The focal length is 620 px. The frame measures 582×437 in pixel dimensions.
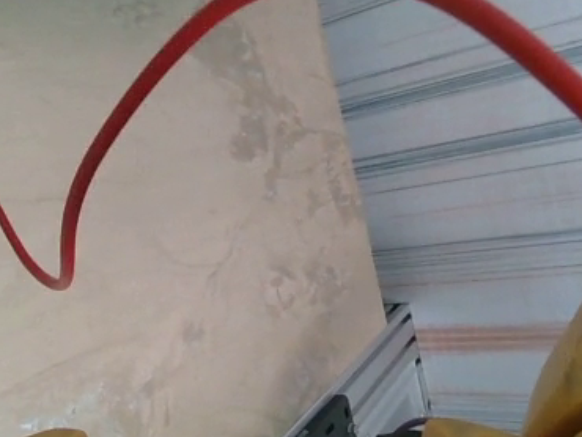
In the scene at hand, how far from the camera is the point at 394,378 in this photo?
711 millimetres

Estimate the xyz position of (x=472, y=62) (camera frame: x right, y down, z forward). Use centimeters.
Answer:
(19.5, -16.8, 67.6)

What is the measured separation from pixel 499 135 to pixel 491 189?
0.196ft

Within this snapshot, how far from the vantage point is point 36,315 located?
0.323 m

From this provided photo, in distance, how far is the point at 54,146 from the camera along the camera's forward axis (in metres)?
0.347

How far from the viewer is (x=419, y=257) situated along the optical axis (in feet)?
2.486

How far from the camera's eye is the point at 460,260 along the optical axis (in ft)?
2.414

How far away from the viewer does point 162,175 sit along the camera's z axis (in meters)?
0.424

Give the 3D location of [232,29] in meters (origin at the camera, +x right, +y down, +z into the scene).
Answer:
(-0.050, -0.160, 0.518)

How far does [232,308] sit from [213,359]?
1.72 inches

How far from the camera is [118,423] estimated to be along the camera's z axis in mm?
362

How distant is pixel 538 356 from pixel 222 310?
0.433 metres

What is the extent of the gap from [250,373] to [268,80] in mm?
259

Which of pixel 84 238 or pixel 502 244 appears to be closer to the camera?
pixel 84 238

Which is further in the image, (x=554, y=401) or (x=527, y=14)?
(x=527, y=14)

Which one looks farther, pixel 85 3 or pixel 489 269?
pixel 489 269

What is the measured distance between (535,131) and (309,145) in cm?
24.6

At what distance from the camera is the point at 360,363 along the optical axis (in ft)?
2.115

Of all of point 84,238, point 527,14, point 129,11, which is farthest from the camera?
point 527,14

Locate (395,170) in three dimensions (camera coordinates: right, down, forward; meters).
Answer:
(0.124, -0.057, 0.745)

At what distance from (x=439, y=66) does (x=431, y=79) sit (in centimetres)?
1.6

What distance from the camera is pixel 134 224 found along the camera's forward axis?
0.394 m

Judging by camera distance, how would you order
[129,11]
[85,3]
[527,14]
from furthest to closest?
[527,14] > [129,11] > [85,3]
